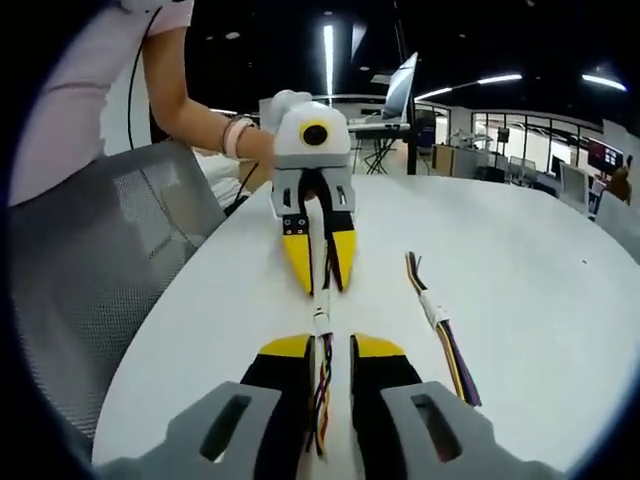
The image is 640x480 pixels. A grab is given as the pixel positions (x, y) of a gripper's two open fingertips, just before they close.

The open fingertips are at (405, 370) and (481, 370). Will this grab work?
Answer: No

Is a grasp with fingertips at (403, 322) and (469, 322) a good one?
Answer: Yes

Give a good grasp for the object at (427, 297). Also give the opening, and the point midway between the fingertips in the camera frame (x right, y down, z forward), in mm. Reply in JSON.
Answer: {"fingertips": [[416, 323], [454, 315]], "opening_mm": 33, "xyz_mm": [78, 55, 131]}

